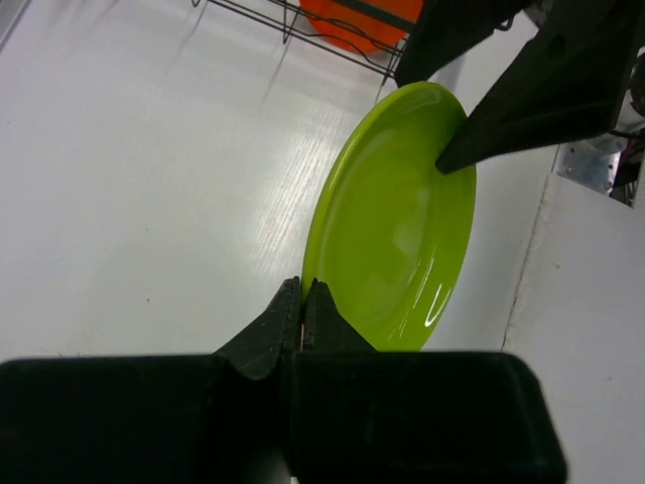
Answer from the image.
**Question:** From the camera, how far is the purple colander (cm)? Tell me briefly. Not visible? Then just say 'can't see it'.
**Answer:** can't see it

**Question:** Estimate the camera's range to the orange-red plate. Report lengths in cm. Tell me briefly. Not visible? Then just say 'can't see it'.
**Answer:** Its depth is about 48.0cm.

